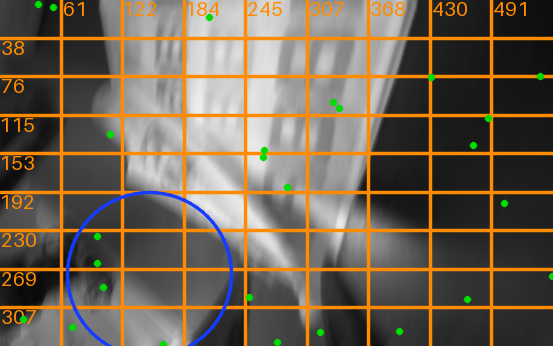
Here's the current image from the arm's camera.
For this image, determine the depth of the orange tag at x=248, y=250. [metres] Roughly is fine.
Around 0.15 meters.
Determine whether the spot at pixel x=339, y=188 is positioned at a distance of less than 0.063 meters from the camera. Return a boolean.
False
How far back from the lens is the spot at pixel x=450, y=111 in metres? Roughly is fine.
Estimated at 0.09 meters.
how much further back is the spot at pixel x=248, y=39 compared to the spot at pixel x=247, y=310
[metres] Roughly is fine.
The spot at pixel x=248, y=39 sits 0.03 meters further back.
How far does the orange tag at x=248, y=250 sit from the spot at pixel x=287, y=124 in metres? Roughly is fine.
About 0.10 meters.
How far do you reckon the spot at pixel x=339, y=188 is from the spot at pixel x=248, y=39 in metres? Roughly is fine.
Around 0.10 meters.
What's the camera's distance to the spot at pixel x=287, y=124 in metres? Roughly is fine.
It's 0.12 meters away.
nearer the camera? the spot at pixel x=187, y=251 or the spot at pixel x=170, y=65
the spot at pixel x=170, y=65
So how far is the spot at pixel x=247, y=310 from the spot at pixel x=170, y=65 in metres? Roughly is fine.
Looks like 0.16 meters.
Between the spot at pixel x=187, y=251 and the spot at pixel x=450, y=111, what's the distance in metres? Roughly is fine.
About 0.25 meters apart.
